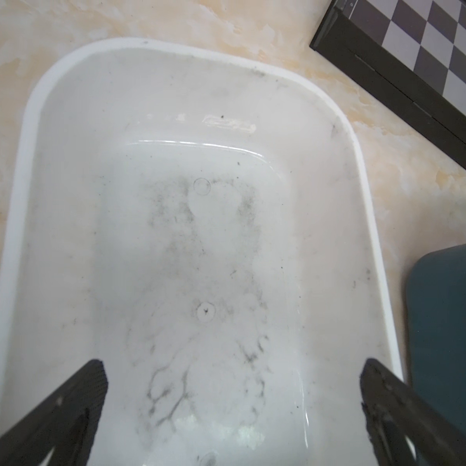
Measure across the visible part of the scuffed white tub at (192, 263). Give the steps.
True size ≈ 16.5 cm
Opposite edges: (6, 236), (386, 289)
Size in the image = √((386 − 6)² + (289 − 236)²) = 384 px
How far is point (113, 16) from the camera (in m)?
0.194
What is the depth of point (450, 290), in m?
0.176
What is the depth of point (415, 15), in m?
0.249
